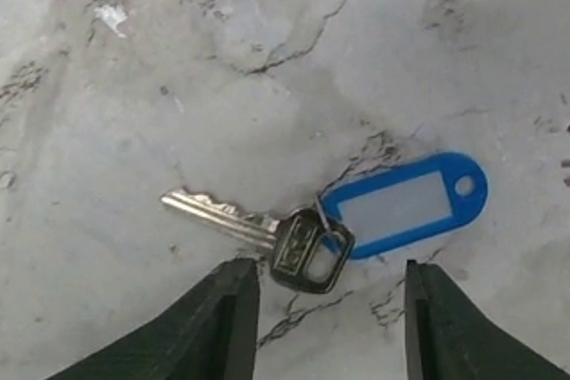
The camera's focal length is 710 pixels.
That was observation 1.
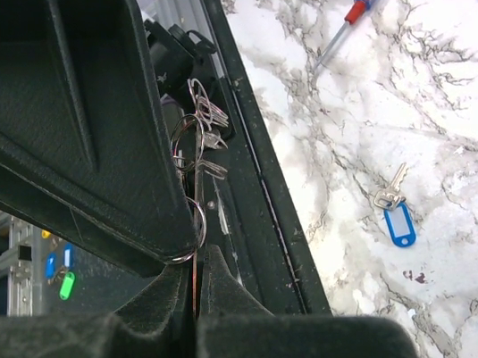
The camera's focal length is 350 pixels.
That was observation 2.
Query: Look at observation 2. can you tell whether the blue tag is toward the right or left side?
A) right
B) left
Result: A
